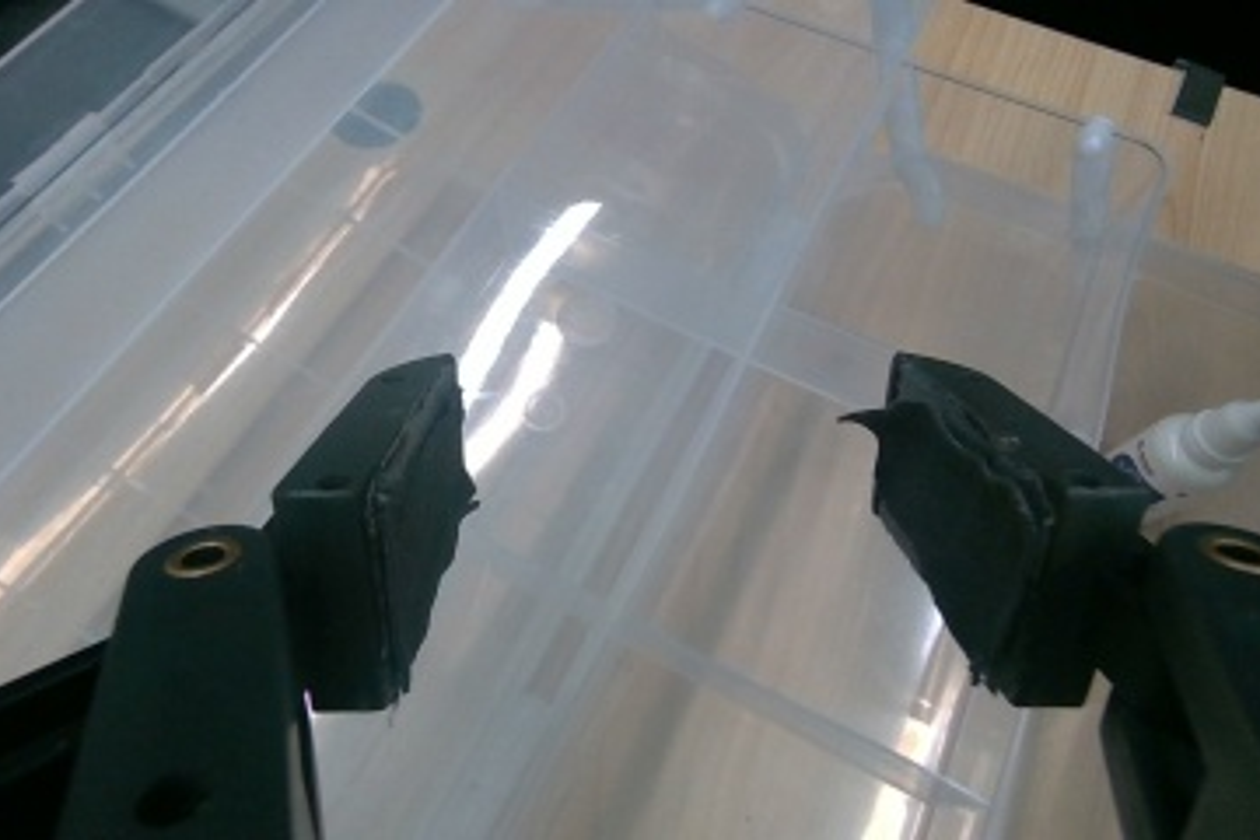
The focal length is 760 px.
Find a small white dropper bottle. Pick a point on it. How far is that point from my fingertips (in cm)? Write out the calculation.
Where the fingertips would meet: pixel (687, 433), depth ≈ 11.2 cm
Small white dropper bottle: pixel (1198, 439), depth ≈ 26.2 cm
Ahead = object depth − fingertip depth = 26.2 − 11.2 = 15.0 cm
Right of the fingertips ≈ 19.1 cm
Down from the fingertips ≈ 0.5 cm
Distance = √(ahead² + right² + down²) = √(15.0² + 19.1² + 0.5²) = 24.3 cm
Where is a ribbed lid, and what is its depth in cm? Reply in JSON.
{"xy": [631, 264], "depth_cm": 37.0}
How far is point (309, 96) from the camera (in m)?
0.416
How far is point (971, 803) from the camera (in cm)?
26.9
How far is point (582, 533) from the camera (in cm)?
31.0
